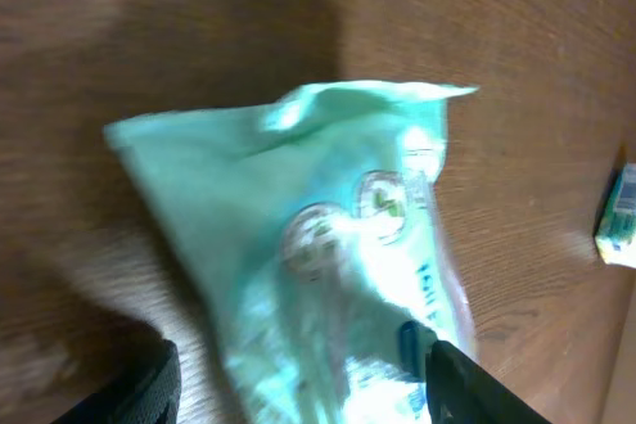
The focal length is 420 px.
range to the green packet located at 628,231 from gripper tips: 36 cm
